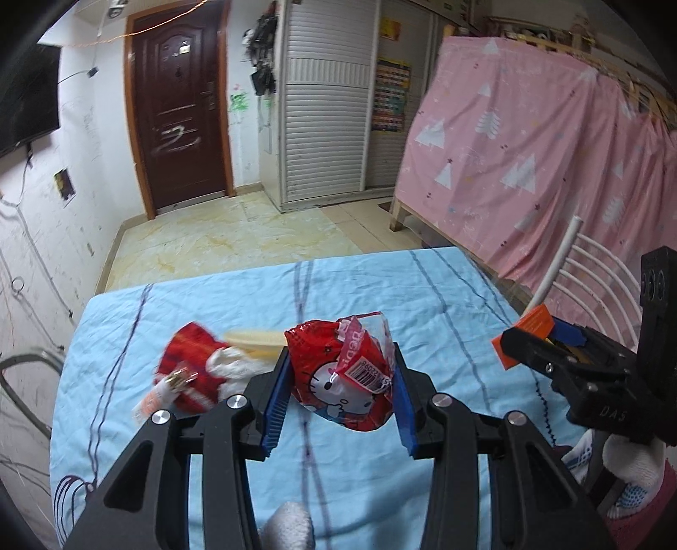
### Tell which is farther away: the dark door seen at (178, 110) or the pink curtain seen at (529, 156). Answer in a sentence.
The dark door is further.

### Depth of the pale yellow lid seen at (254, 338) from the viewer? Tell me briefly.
About 7.8 inches.

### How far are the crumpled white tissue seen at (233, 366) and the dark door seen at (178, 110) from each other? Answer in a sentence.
It's about 95.9 inches.

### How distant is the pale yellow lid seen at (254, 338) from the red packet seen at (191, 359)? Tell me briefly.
About 2.5 inches, straight-line.

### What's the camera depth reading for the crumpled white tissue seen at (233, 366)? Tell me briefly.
7.2 inches.

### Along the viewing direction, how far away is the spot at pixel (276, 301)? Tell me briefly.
About 11.1 inches.

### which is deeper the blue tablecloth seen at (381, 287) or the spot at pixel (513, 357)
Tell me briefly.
The blue tablecloth seen at (381, 287).

